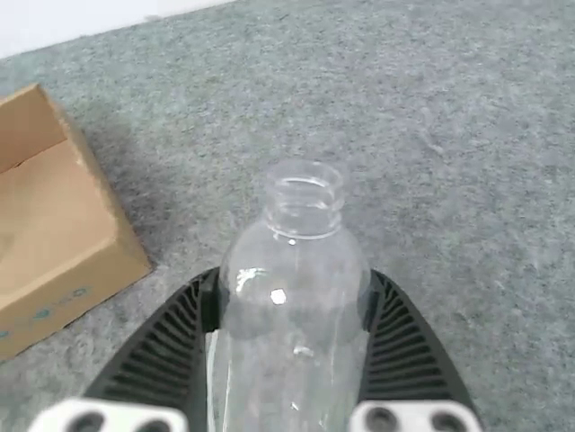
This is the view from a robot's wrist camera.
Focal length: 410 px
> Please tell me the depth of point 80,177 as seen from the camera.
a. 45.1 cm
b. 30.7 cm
b
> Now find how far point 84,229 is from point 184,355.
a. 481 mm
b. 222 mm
b
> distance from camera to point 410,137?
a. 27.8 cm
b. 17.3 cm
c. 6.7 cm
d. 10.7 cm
a
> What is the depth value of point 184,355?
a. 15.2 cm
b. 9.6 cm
b
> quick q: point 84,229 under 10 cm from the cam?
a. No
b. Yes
a
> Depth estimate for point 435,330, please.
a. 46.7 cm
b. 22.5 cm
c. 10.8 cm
b
